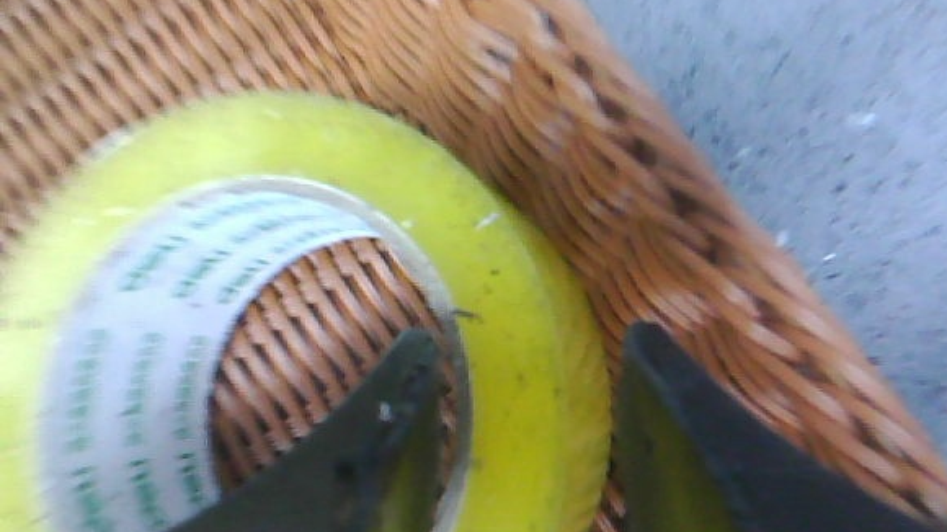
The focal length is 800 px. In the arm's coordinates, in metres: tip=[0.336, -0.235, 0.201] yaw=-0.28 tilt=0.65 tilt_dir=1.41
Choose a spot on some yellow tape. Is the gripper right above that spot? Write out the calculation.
Yellow tape: at (531, 336)
Going straight down, the gripper lands at: (522, 423)
Error right in the image ≈ 0.001 m
Error up in the image ≈ 0.013 m
Image right, in the arm's axes = (cos(yaw), sin(yaw)) = (cos(-0.28), sin(-0.28)) = (0.961, -0.276)
Image up, in the arm's axes = (-sin(yaw), cos(yaw)) = (0.276, 0.961)
Move = error right · image right + error up · image up = 0.001 · (0.961, -0.276) + 0.013 · (0.276, 0.961) = (0.005, 0.012) m
New position = tip + move = (0.336, -0.235) + (0.005, 0.012) = (0.341, -0.223) m
Distance to move = √(0.005² + 0.012²) = 0.013 m
Lined up (within 0.02 m)? 0.013 < 0.02, so yes
